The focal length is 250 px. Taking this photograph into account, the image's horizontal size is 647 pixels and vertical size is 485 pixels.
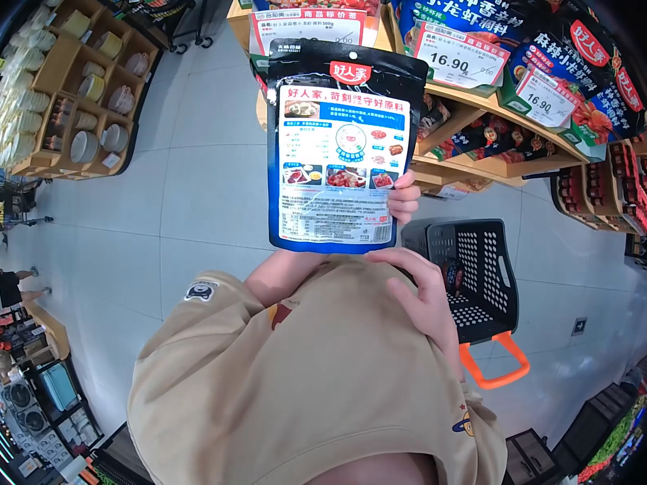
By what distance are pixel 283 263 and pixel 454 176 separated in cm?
91.5

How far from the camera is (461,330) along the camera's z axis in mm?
835

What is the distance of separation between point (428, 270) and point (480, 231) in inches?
39.35

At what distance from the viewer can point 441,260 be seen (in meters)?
1.337

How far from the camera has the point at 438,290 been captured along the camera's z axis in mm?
245

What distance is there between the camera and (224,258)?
1.513 m

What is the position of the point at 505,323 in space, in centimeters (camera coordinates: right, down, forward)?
(75.0, 31.7, 77.1)

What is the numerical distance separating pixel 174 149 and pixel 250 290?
1.615 meters

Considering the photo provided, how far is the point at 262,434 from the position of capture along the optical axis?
124mm

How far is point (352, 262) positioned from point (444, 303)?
0.167 m

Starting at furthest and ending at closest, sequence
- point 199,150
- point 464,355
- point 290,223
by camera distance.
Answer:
1. point 199,150
2. point 464,355
3. point 290,223

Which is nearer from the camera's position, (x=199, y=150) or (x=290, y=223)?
(x=290, y=223)

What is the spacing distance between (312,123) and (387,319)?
0.248 m

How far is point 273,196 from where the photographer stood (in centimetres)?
28.9

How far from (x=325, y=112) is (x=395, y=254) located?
0.175 m

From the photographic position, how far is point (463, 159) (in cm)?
67.3

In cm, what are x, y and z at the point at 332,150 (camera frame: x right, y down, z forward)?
(1.0, -10.1, 26.1)

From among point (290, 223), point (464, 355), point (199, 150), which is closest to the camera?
point (290, 223)

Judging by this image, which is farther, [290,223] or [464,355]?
[464,355]

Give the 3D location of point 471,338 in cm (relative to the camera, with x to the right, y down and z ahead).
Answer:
(56.1, 35.0, 75.9)

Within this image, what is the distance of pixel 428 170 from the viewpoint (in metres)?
0.978

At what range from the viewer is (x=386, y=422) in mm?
138
